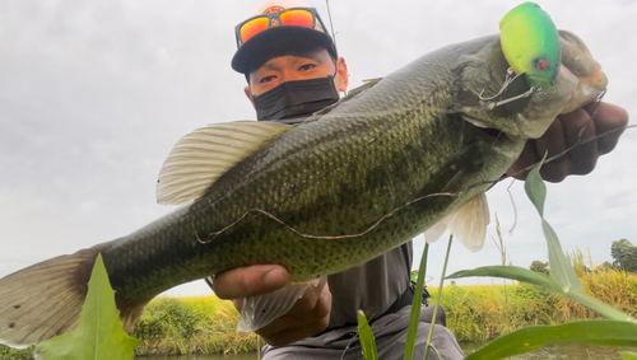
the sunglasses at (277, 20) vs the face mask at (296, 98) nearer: face mask
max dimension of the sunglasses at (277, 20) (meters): 0.154
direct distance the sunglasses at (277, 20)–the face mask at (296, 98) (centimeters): 23.2
